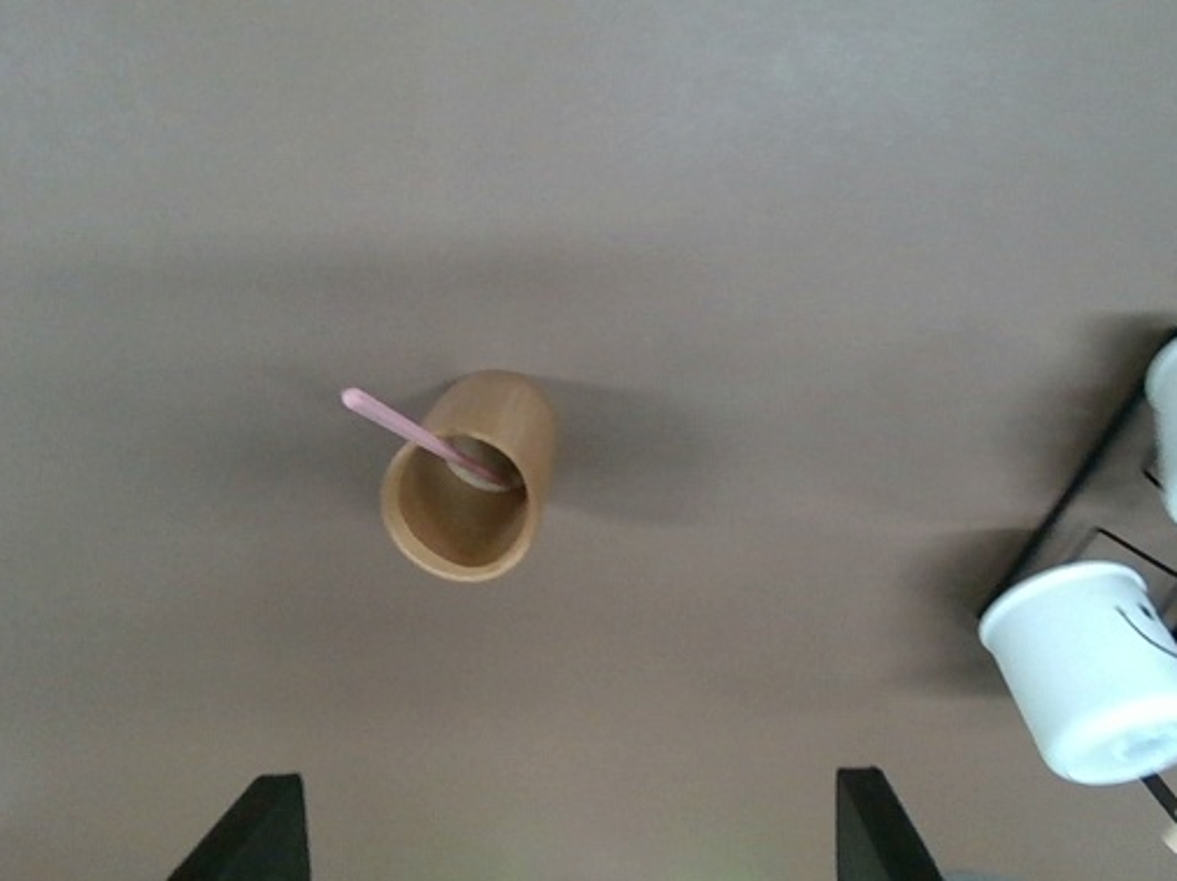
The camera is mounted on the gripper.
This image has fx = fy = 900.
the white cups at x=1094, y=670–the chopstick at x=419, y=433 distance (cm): 36
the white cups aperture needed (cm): 9
